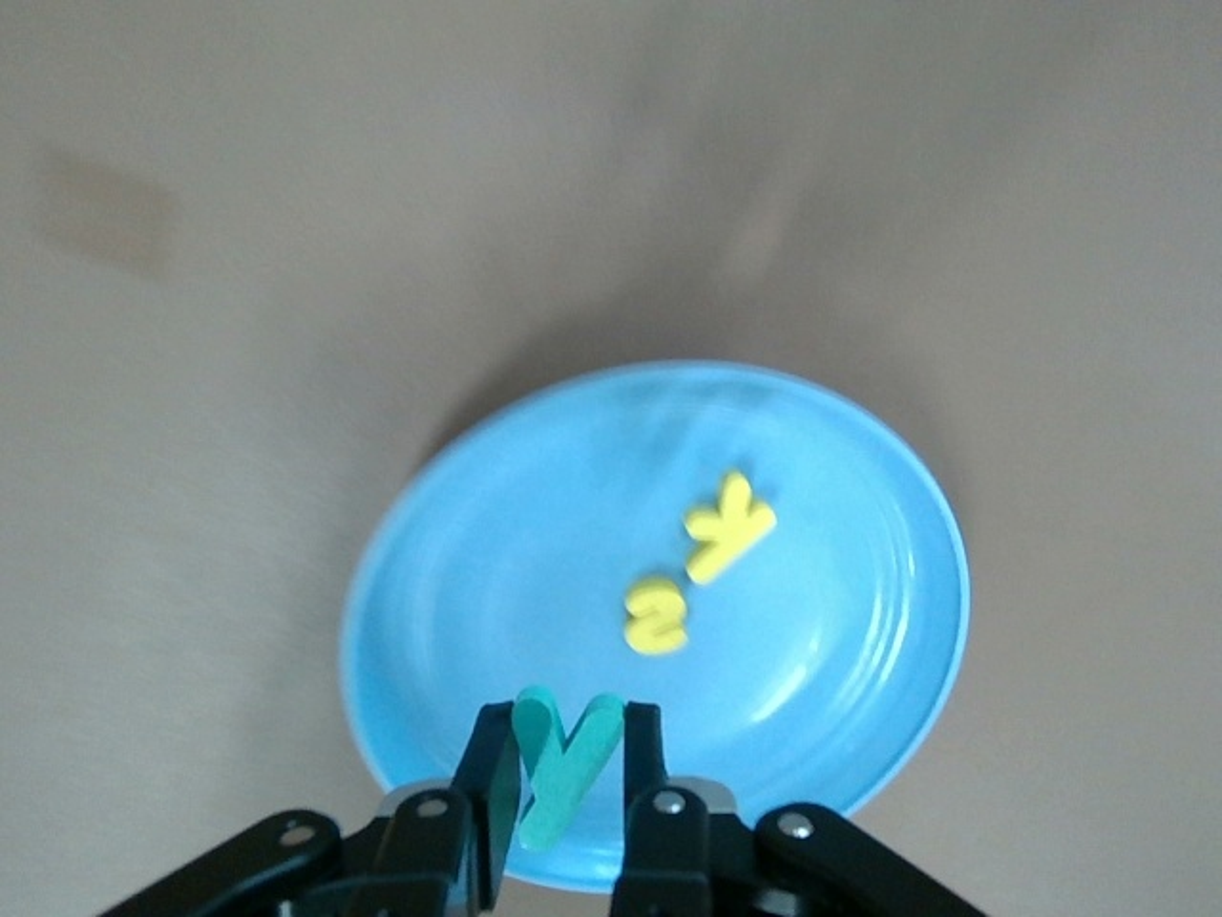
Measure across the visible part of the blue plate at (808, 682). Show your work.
Actual size ≈ 18.7 cm
Edges: (362, 558), (967, 612)
Apparent size = √((967 − 362)² + (612 − 558)²) = 607 px
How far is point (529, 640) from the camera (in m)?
0.243
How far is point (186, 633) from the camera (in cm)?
23.0
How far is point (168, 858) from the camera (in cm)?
26.3
